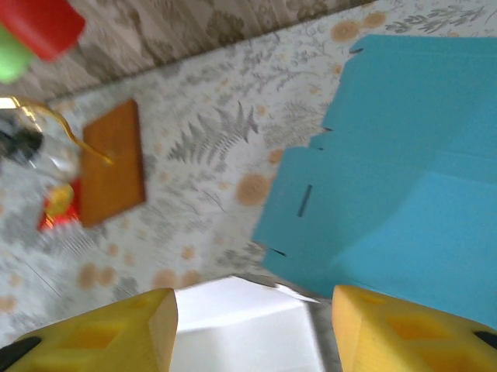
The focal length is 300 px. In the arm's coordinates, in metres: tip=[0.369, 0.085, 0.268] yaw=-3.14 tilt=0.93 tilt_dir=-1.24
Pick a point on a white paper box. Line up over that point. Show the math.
White paper box: pixel (241, 325)
Going straight down, the gripper lands at: (352, 315)
Offset right in the image: about -0.124 m
Offset up in the image: about -0.008 m
Image right, in the arm's axes = (cos(yaw), sin(yaw)) = (cos(-3.14), sin(-3.14)) = (-1.000, -0.002)
Image up, in the arm's axes = (-sin(yaw), cos(yaw)) = (0.002, -1.000)
Move = offset right * image right + offset up * image up = -0.124 * (-1.000, -0.002) + (-0.008) * (0.002, -1.000) = (0.124, 0.008) m
Goal = tip + move = (0.369, 0.085) + (0.124, 0.008) = (0.493, 0.093) m
Distance to move = sqrt(0.124^2 + 0.008^2) = 0.124 m
Lined up to begin with (within 0.02 m)? 0.124 >= 0.02, so no
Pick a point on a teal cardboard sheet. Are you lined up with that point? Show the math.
Teal cardboard sheet: pixel (384, 208)
Going straight down, the gripper lands at: (352, 315)
Offset right in the image: about 0.048 m
Offset up in the image: about 0.100 m
Image right, in the arm's axes = (cos(yaw), sin(yaw)) = (cos(-3.14), sin(-3.14)) = (-1.000, -0.002)
Image up, in the arm's axes = (-sin(yaw), cos(yaw)) = (0.002, -1.000)
Move = offset right * image right + offset up * image up = 0.048 * (-1.000, -0.002) + 0.100 * (0.002, -1.000) = (-0.048, -0.100) m
Goal = tip + move = (0.369, 0.085) + (-0.048, -0.100) = (0.321, -0.015) m
Distance to move = sqrt((-0.048)^2 + (-0.100)^2) = 0.111 m
Lined up (within 0.02 m)? 0.111 >= 0.02, so no
